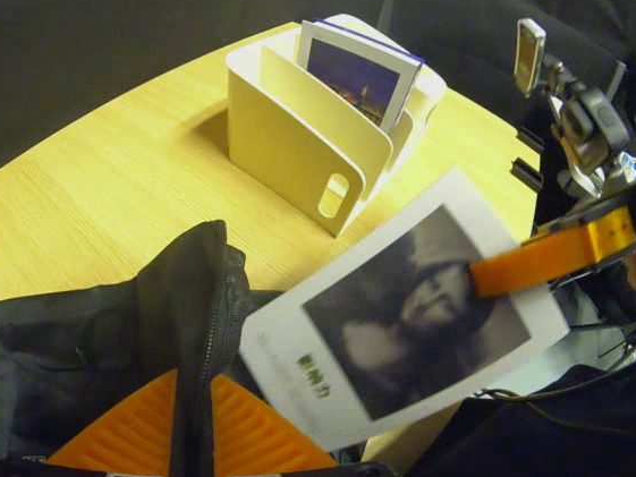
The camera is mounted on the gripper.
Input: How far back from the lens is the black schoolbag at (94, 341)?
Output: Somewhere near 29.1 cm.
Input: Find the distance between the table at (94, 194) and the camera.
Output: Estimated at 43.8 cm.
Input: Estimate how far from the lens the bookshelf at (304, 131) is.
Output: 40.2 cm, roughly.
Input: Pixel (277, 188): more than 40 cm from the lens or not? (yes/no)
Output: yes
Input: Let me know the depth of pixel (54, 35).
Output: 32.3 cm or so.
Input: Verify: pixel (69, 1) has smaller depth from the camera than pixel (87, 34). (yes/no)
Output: yes
